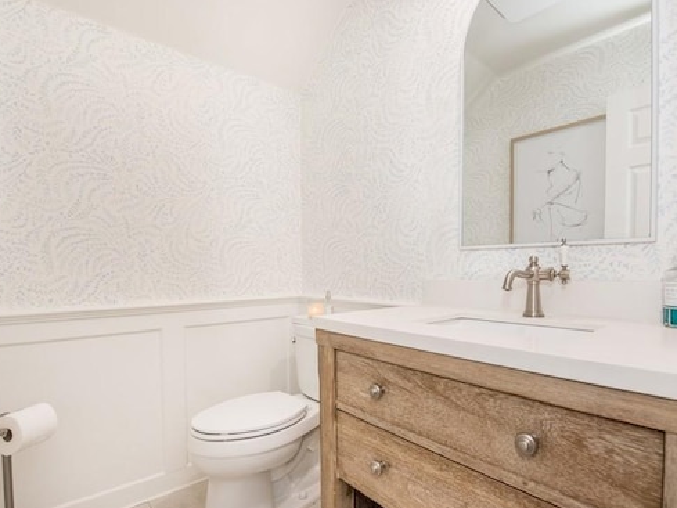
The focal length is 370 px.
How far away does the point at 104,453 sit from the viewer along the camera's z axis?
1476mm

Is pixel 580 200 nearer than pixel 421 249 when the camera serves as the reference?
Yes

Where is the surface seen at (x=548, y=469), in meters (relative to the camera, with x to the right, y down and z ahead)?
(0.34, 0.35, 0.59)

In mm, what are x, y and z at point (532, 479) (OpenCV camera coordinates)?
(323, 378, 612)

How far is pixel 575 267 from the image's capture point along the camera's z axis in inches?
43.3

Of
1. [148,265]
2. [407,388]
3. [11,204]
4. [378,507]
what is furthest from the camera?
[148,265]

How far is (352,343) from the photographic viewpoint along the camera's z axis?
948mm

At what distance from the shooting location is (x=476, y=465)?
2.24ft

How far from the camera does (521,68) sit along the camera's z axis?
1269 millimetres

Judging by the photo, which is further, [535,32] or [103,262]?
[103,262]

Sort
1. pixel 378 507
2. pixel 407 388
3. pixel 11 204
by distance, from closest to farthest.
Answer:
pixel 407 388 < pixel 378 507 < pixel 11 204

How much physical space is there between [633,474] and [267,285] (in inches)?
66.0

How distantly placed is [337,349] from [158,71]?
148cm

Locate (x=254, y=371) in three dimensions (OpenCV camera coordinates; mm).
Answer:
(-438, 612, 1899)

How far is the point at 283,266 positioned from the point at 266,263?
0.33 ft

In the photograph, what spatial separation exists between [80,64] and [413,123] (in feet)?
4.39

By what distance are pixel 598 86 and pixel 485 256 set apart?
578mm

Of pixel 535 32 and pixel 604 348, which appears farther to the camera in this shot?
pixel 535 32

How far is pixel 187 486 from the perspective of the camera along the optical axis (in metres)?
1.65

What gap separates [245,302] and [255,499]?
2.83 feet

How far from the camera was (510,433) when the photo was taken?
2.10ft

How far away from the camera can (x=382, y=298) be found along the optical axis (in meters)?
1.63

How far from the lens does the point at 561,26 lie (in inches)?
46.4
